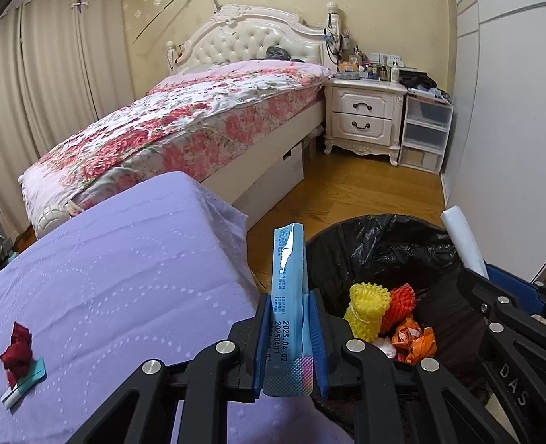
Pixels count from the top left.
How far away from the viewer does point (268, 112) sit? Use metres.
I'd say 0.983 metres.
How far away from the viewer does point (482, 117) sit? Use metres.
I'd say 0.628 metres.
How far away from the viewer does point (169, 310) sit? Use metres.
I'd say 0.152 metres.
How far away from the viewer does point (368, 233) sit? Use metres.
I'd say 0.303 metres.
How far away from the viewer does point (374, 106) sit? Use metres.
I'd say 1.342 metres.
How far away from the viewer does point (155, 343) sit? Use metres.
I'd say 0.132 metres.
